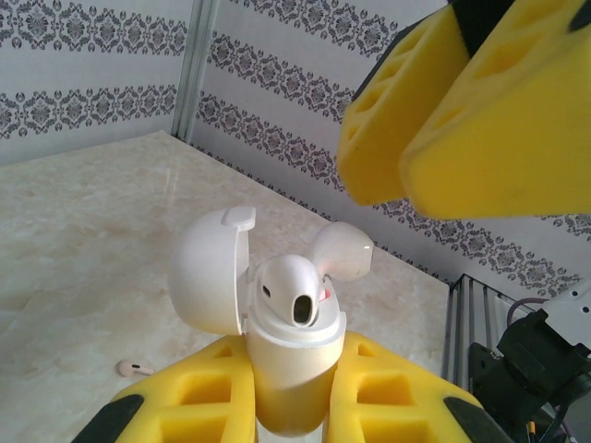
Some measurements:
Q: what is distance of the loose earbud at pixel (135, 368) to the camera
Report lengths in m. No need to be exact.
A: Roughly 0.35 m
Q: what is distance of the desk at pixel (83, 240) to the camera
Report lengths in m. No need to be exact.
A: Roughly 0.48 m
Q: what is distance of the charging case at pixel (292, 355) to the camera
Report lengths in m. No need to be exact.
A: Roughly 0.07 m
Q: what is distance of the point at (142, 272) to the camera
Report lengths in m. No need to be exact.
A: Roughly 0.47 m
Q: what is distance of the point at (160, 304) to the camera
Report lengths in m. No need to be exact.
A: Roughly 0.44 m
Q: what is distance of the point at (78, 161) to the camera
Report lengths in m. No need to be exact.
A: Roughly 0.63 m
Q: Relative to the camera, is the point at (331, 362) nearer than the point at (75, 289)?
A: Yep
